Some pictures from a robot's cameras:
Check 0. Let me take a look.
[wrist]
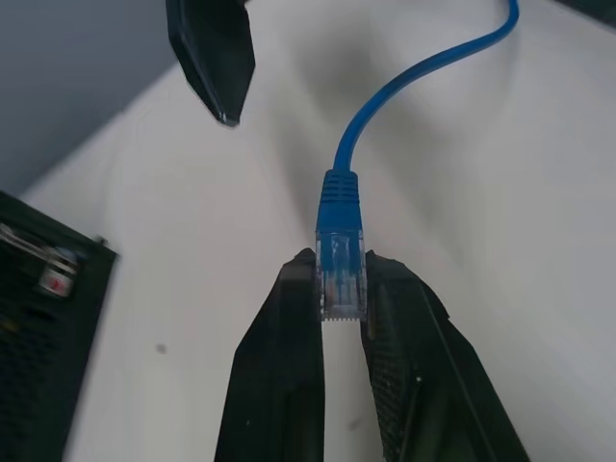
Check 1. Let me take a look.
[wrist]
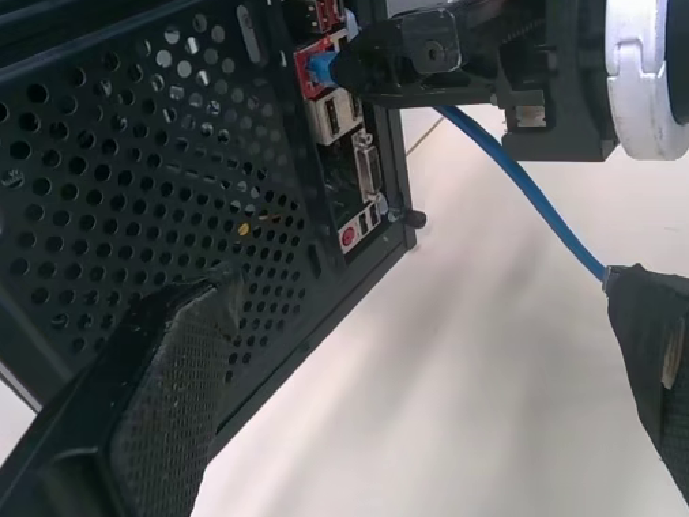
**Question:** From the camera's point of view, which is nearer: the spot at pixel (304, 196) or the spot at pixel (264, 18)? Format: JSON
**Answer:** {"estimate": "spot at pixel (264, 18)"}

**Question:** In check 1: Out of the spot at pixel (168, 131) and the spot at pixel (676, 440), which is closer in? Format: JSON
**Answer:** {"estimate": "spot at pixel (676, 440)"}

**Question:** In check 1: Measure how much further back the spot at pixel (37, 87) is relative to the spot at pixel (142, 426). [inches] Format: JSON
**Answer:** {"estimate_in": 2.9}

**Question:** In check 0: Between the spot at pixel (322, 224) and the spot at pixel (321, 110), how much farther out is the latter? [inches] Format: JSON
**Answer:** {"estimate_in": 6.4}

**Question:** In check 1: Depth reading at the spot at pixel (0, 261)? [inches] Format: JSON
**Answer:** {"estimate_in": 5.7}

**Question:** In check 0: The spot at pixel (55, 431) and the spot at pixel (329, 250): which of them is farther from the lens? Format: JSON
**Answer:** {"estimate": "spot at pixel (55, 431)"}

